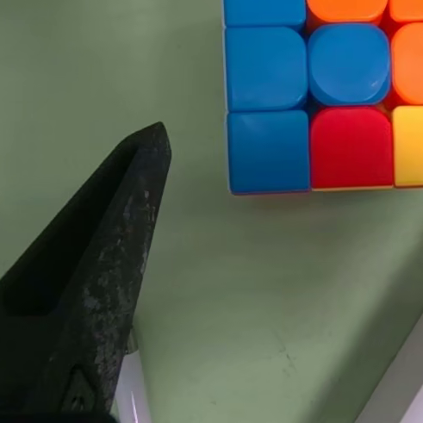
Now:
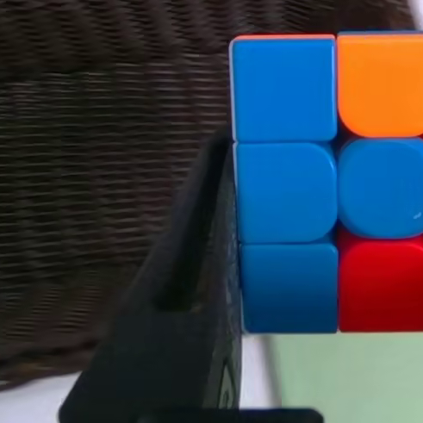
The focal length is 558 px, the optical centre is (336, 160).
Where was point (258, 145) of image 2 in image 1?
moved
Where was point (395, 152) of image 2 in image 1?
moved
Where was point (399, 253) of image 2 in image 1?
moved
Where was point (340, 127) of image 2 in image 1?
moved
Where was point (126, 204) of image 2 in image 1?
out of view
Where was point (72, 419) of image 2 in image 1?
on the gripper
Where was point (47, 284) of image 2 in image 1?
out of view
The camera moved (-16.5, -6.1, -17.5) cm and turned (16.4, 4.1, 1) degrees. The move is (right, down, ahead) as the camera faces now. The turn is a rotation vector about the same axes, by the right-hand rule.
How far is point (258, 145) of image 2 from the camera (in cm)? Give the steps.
Same point in image 1: it moved, so can't triangulate
Estimated depth ≈ 10.8 cm
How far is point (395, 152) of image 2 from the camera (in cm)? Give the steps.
Same point in image 1: it moved, so can't triangulate
Estimated depth ≈ 10.8 cm
